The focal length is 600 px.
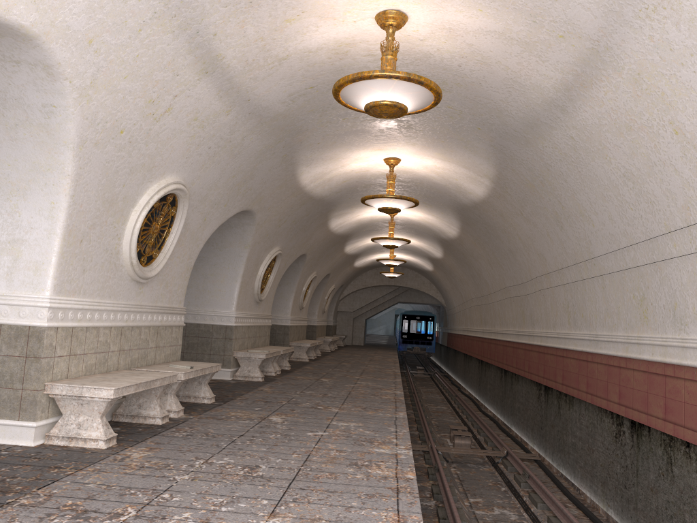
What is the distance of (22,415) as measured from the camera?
498cm

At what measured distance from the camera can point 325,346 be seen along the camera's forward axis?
903 inches

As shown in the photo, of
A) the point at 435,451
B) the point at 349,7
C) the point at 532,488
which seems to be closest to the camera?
the point at 349,7

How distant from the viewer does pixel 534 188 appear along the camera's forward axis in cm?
848

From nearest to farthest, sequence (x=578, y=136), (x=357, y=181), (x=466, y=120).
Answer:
(x=578, y=136), (x=466, y=120), (x=357, y=181)

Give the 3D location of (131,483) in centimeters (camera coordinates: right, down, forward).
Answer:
(-146, 149, 407)

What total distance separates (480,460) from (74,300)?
26.1 ft

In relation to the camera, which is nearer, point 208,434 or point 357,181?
point 208,434

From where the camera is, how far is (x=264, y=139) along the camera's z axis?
7784mm

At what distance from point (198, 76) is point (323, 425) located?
3.91 metres

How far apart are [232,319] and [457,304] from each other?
14.8 m

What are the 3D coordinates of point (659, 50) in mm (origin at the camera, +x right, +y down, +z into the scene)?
(2242, -1522, 4346)

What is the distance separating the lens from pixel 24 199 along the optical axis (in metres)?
5.06

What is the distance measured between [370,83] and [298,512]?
3.45 meters

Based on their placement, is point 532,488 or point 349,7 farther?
point 532,488

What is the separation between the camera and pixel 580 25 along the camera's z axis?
15.6 ft

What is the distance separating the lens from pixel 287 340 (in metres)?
16.9

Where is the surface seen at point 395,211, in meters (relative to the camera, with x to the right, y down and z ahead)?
(0.80, -0.85, 10.27)

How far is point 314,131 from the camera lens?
8.40m

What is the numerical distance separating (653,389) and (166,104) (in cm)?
559

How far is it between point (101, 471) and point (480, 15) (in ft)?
15.7

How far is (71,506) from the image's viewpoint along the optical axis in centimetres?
353
